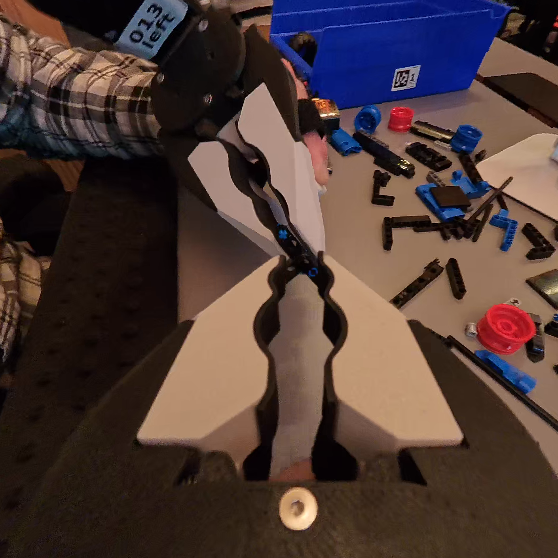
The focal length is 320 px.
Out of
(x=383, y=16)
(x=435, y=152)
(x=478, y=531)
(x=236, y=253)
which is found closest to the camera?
(x=478, y=531)

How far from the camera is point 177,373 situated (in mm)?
78

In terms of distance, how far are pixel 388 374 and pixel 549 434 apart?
18.6 cm

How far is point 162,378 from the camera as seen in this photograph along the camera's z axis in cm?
7.7

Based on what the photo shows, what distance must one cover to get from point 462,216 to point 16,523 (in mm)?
381

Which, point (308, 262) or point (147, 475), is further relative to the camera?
point (308, 262)

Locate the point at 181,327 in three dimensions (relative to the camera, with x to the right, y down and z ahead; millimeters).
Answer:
(-28, 14, 94)

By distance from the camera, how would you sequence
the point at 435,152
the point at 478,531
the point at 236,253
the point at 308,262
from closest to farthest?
the point at 478,531 < the point at 308,262 < the point at 236,253 < the point at 435,152

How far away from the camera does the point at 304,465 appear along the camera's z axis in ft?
0.589

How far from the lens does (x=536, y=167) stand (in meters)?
0.349

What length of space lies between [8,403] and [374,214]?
0.316m

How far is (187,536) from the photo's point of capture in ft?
0.152

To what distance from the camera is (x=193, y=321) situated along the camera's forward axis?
9.6 cm

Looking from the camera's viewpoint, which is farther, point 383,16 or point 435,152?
point 383,16

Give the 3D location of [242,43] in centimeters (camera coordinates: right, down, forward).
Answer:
(-1.9, -12.8, 18.1)

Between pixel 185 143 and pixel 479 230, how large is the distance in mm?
264

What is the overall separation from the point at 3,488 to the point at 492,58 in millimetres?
874

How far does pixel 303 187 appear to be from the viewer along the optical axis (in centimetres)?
17.2

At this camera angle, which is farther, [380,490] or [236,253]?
[236,253]

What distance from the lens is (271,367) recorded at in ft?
0.259

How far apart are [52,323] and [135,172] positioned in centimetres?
19.1

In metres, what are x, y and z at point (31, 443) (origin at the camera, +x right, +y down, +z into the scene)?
(-0.134, 0.090, 0.182)

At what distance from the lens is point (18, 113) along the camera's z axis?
0.326m
